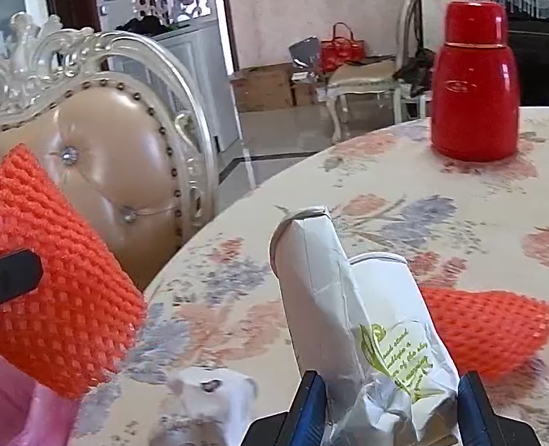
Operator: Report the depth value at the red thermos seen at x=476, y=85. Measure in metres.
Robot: 0.538 m.
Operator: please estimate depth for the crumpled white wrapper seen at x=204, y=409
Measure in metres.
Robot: 0.253 m.
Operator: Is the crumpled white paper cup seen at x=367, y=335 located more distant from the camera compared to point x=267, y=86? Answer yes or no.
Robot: No.
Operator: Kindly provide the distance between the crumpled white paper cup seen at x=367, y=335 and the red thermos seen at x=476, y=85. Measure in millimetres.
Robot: 543 mm.
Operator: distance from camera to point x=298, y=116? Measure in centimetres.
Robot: 384.1 cm.
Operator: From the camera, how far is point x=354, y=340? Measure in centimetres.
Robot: 11.0 cm.
